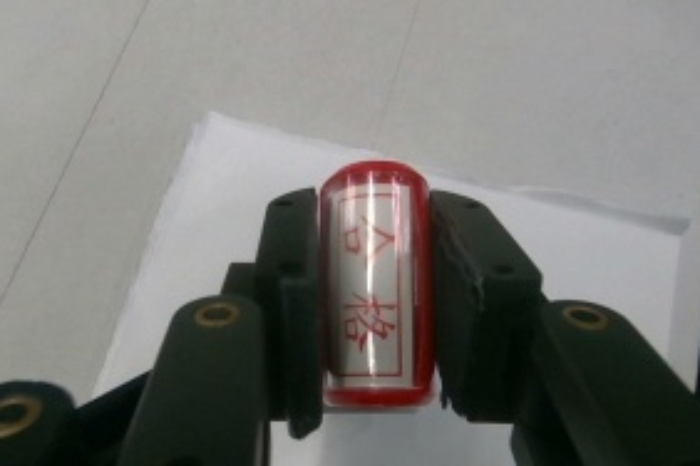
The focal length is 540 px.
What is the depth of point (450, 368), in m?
0.10
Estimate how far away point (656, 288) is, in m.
0.16
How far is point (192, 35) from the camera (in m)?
0.18
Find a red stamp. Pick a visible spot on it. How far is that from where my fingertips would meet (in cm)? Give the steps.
Where the fingertips would meet: pixel (359, 264), depth ≈ 10.8 cm
Red stamp: pixel (376, 288), depth ≈ 10.1 cm
Forward = object depth - fingertip depth = 10.1 - 10.8 = -0.7 cm
Right of the fingertips ≈ 0.3 cm
Down from the fingertips ≈ 0.5 cm
Total distance = √(forward² + right² + down²) = √((-0.7)² + 0.3² + 0.5²) = 0.9 cm
